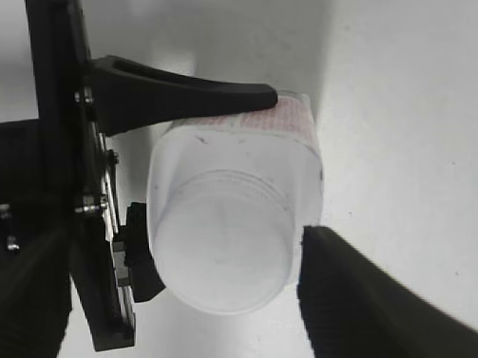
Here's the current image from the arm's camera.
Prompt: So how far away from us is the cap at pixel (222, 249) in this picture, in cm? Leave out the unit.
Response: 12.3

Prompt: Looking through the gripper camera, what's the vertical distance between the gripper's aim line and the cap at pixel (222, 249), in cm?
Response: up by 0.2

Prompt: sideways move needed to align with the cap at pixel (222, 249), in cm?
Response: right by 1.0

